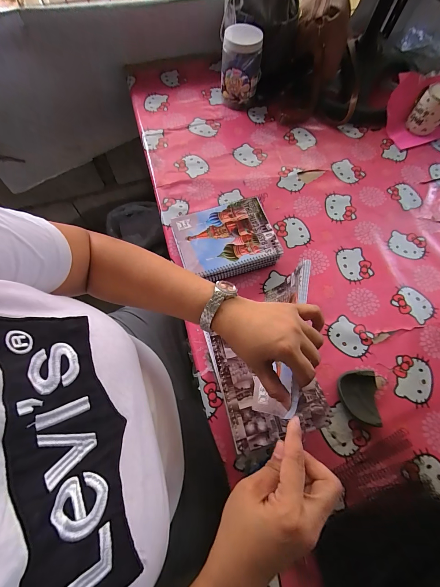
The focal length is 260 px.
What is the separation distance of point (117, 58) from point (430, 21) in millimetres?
1190

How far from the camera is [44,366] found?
19.7 cm

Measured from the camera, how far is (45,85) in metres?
0.738

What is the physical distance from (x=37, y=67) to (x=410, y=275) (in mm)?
1105

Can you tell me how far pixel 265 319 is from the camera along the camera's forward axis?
0.973ft

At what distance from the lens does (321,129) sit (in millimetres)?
736

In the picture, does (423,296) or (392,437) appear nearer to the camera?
(392,437)

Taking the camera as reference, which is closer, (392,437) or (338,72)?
(392,437)

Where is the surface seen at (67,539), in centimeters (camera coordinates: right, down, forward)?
(-9.8, 15.7, 17.3)

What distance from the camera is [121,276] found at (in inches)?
12.65

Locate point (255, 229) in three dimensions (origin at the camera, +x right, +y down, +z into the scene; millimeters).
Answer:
(76, -139, 556)

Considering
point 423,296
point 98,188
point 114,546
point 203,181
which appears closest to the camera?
point 114,546

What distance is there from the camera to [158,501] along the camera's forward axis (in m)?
0.240

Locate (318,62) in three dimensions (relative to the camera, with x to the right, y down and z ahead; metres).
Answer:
(0.260, -0.616, 0.678)

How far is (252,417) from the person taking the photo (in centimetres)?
41.3

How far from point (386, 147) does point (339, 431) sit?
73.3 cm

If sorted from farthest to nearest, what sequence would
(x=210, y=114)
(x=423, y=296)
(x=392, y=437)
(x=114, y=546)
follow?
(x=210, y=114) → (x=423, y=296) → (x=392, y=437) → (x=114, y=546)

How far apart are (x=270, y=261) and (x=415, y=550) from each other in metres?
0.487

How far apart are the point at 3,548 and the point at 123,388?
0.381 ft

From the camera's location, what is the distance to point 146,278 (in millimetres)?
319

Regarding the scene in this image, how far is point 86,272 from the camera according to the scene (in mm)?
328

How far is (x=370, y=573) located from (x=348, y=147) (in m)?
0.871

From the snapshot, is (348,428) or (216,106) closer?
(348,428)
